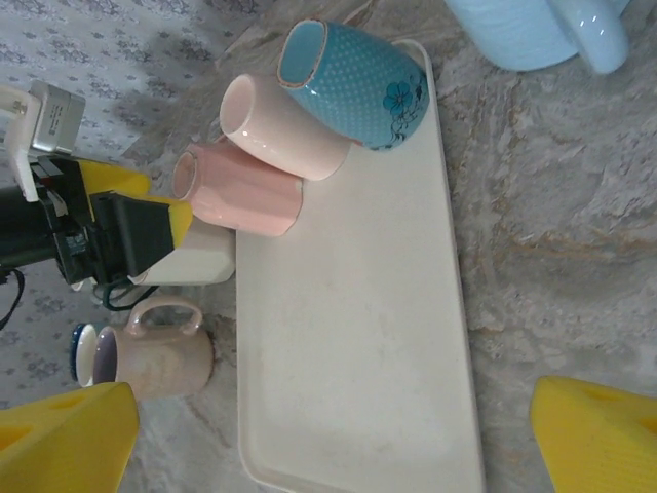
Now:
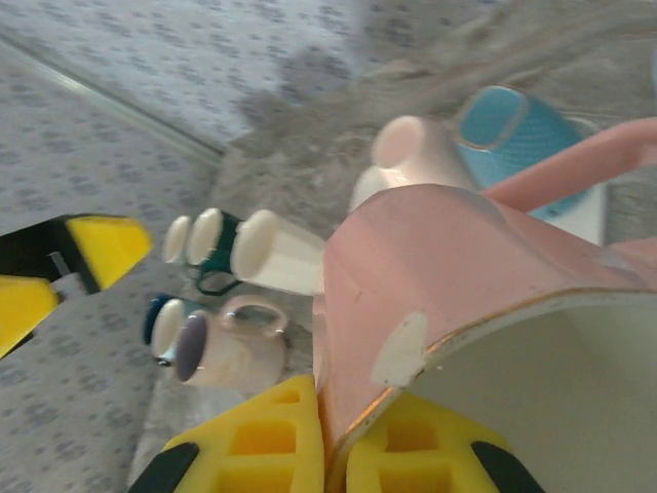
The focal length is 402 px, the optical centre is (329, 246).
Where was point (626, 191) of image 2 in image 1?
[457, 97]
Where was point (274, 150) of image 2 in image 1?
[164, 150]
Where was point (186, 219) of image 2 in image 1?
hidden
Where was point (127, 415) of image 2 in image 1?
hidden
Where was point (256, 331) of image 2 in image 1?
[177, 332]
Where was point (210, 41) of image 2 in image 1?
[55, 50]
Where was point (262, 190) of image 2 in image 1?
[160, 193]
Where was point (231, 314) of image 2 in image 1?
[138, 321]
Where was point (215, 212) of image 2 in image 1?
hidden
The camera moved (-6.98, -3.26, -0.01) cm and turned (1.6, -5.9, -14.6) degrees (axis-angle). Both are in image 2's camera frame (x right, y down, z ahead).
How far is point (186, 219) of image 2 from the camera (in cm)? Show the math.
In image 1: hidden, so can't triangulate
Depth by eye ~ 65.4 cm
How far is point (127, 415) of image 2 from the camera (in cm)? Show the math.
In image 1: hidden, so can't triangulate
Depth by eye ~ 77.8 cm
